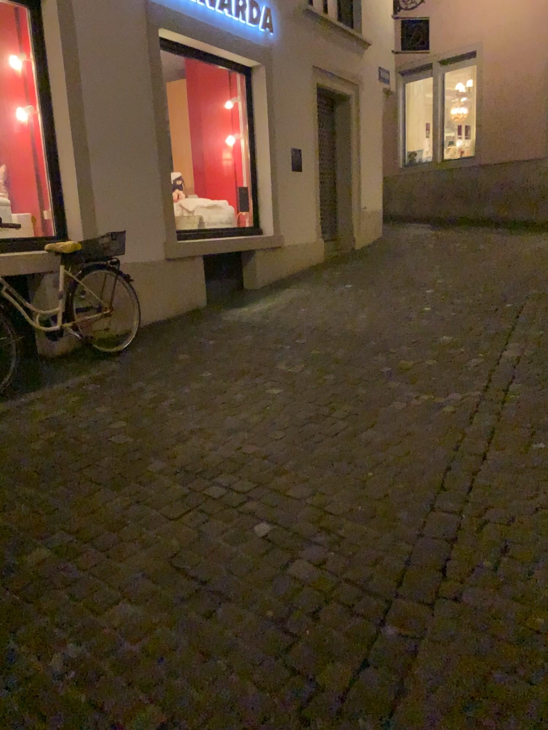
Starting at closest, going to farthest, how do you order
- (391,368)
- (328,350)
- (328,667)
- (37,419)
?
(328,667) → (37,419) → (391,368) → (328,350)

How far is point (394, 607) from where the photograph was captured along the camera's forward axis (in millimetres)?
1949

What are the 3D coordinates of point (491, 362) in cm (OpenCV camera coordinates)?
(149, 4, 412)

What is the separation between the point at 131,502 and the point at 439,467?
1397 millimetres

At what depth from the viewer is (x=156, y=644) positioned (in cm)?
184

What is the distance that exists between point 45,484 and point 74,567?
27.1 inches

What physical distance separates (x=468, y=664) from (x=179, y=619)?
0.88 meters

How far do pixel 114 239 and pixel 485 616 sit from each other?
3.97 metres

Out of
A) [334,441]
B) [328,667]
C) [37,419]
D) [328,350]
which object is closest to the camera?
[328,667]

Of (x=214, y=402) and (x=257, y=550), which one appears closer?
(x=257, y=550)

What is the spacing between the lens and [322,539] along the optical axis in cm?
232

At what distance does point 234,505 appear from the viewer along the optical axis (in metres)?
2.57

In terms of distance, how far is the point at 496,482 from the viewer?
8.55ft

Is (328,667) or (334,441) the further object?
(334,441)

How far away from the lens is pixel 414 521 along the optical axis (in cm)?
239

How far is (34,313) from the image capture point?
425 cm

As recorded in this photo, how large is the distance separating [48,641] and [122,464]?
43.9 inches

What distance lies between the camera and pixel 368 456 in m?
2.94

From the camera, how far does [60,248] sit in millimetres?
4473

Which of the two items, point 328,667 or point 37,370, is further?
point 37,370

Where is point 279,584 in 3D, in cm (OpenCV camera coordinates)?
(2, 78, 208)

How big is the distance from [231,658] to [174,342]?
3.43 metres

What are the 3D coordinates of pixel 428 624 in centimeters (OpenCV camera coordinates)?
(48, 82, 186)
